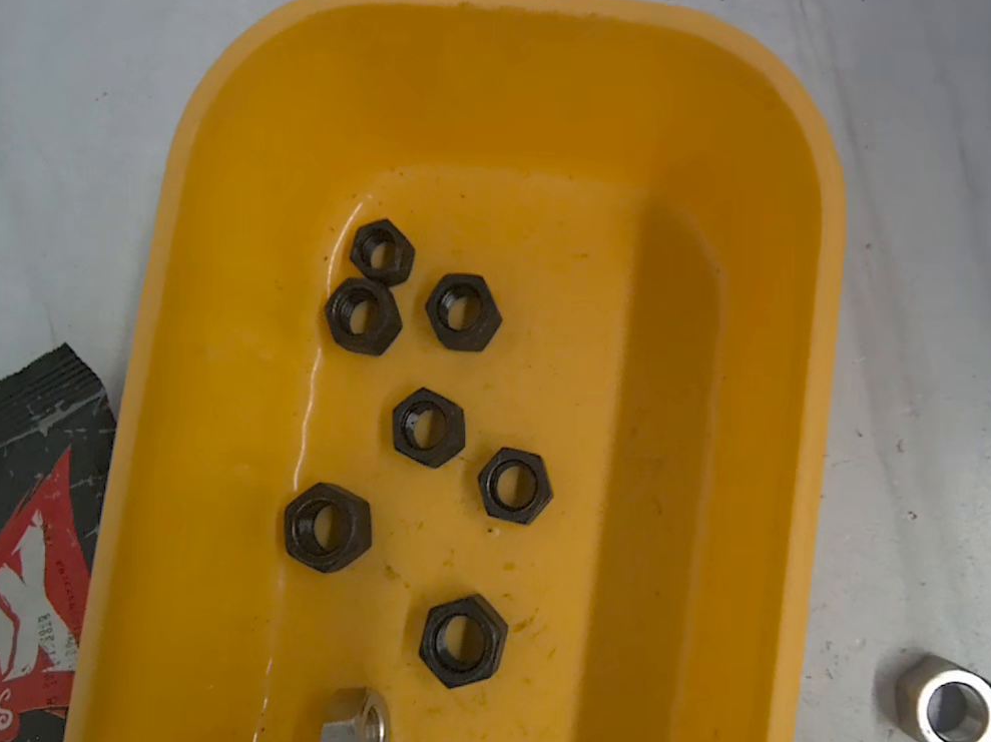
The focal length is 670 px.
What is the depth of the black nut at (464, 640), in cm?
19.7
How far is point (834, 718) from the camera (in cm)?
20.2
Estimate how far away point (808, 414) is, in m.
0.146
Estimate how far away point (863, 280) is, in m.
0.209
